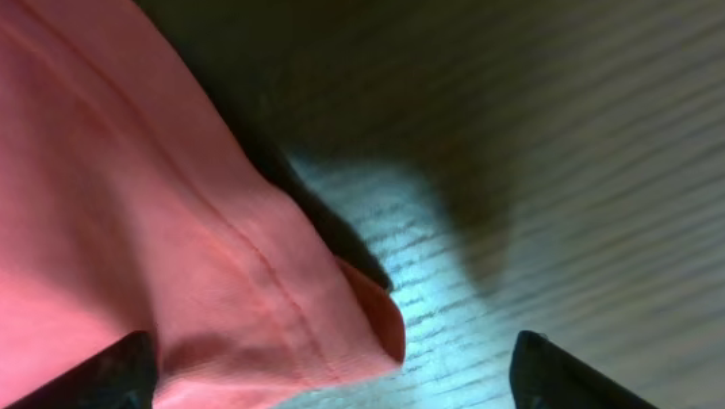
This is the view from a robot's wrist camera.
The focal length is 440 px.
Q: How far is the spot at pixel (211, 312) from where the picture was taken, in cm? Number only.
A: 9.6
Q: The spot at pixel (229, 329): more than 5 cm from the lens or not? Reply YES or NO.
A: YES
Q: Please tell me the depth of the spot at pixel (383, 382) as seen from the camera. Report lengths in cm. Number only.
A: 11.6
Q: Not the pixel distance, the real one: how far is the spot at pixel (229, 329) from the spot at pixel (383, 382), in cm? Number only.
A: 4.4
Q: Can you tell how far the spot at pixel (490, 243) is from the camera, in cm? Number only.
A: 9.8
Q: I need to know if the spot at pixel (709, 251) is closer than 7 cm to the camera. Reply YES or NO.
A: NO
